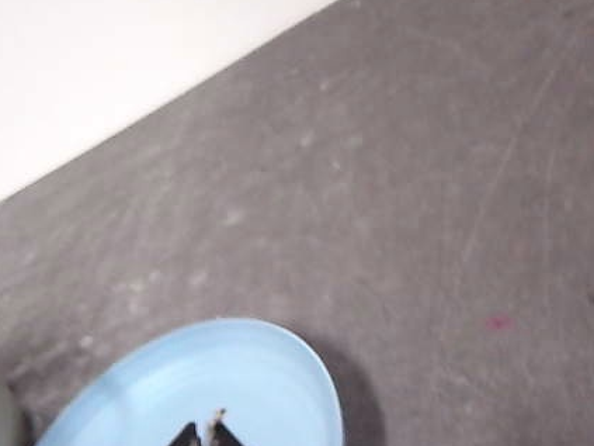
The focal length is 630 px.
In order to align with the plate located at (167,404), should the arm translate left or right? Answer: Left
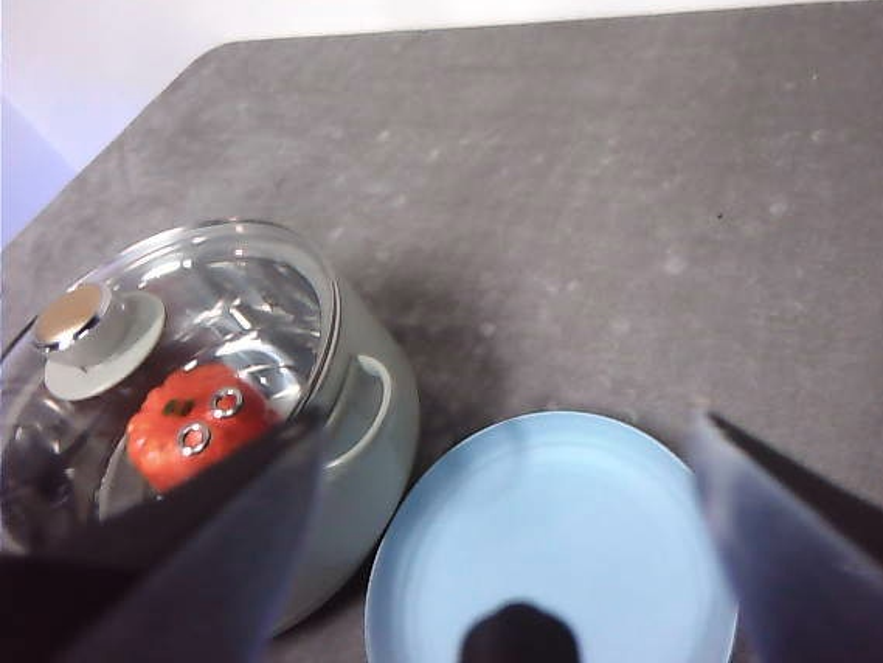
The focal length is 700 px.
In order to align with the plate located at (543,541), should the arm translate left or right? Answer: Right
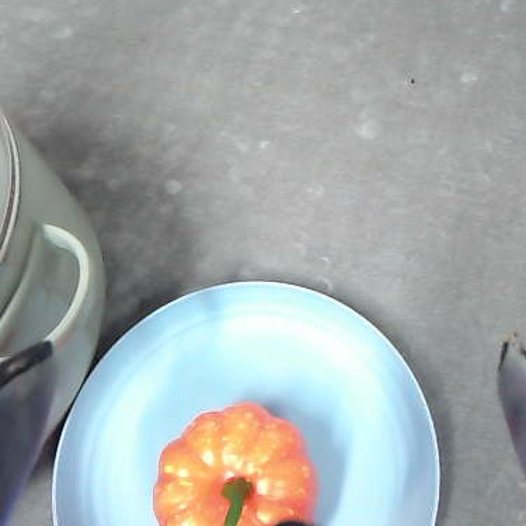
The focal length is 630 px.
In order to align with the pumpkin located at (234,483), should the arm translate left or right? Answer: Left
